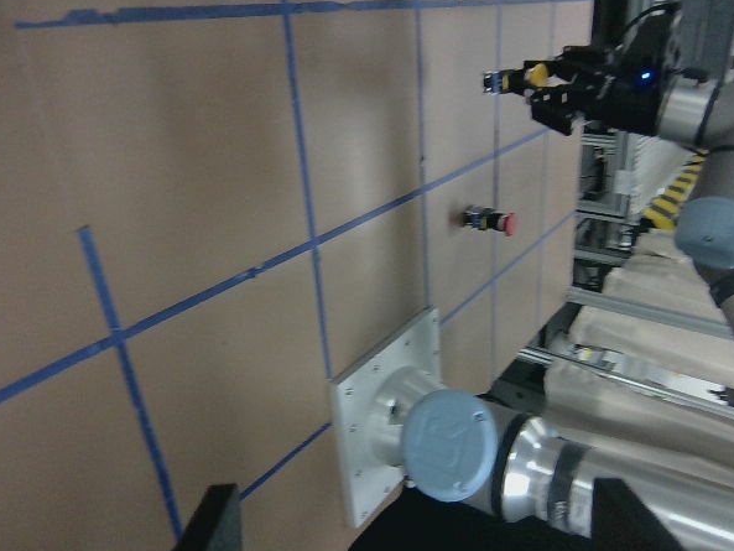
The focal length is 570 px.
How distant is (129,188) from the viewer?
1.498 feet

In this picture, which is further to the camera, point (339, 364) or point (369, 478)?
point (369, 478)

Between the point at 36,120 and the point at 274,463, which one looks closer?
the point at 36,120

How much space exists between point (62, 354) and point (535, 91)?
618mm

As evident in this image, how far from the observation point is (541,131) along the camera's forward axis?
112.2 centimetres

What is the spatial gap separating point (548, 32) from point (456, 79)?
0.36 metres

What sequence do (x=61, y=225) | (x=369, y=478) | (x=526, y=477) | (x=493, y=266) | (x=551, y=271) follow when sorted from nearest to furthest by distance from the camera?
(x=61, y=225), (x=526, y=477), (x=369, y=478), (x=493, y=266), (x=551, y=271)

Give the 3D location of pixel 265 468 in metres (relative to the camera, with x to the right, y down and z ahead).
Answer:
(-0.118, 0.225, 0.665)

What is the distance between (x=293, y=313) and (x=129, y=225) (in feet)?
0.76

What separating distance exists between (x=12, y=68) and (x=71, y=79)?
3.8 cm

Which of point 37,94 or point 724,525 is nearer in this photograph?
point 37,94

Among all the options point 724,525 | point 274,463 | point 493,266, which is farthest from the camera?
point 493,266

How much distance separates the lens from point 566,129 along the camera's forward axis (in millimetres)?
724

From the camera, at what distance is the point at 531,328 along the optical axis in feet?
4.39

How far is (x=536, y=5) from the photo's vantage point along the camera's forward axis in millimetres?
996

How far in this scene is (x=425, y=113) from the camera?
77.9 cm

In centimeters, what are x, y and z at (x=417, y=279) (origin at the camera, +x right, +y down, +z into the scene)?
(7.6, 0.6, 85.9)

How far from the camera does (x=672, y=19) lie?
0.65 metres

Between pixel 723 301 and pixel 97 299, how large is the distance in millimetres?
672

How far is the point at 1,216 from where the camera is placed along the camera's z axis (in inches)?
15.20

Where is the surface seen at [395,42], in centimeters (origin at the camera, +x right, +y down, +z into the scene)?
(3.4, -27.9, 69.3)

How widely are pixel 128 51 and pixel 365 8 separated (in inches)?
11.77

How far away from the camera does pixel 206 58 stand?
489mm
